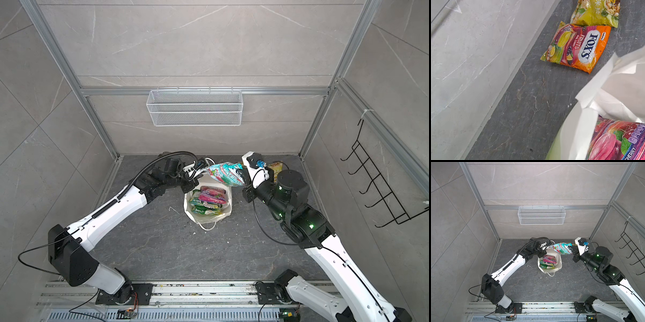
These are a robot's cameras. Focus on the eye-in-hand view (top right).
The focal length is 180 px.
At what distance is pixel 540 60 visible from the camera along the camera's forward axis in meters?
0.530

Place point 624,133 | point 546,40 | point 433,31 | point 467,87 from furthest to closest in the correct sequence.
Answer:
point 546,40 → point 467,87 → point 433,31 → point 624,133

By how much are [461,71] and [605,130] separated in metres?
0.389

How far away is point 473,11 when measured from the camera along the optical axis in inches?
18.48

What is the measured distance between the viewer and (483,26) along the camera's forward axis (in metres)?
0.494

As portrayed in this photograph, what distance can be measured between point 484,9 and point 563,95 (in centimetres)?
28.6

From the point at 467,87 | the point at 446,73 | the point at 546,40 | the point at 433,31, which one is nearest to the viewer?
the point at 433,31

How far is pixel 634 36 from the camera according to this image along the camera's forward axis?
41.8 cm

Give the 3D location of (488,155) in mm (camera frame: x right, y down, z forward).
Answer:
(-121, 181, 460)

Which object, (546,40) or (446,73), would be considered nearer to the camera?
(446,73)

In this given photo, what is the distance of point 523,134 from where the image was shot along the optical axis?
0.438 meters

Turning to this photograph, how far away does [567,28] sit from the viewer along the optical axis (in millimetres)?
503

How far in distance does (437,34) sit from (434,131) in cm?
21.0

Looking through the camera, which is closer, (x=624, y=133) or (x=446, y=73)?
(x=624, y=133)

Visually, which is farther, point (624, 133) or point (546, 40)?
point (546, 40)

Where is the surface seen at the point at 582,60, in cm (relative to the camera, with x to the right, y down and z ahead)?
(11.5, -4.5, 42.9)

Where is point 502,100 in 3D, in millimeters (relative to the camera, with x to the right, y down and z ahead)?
(-98, 59, 530)

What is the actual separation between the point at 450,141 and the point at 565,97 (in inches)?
12.50

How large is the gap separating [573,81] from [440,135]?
35.1 cm

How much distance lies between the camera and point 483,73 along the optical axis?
1.700 ft

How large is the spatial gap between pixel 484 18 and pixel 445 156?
349 mm

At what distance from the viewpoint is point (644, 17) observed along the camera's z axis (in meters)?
0.429

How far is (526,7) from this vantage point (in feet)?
1.892
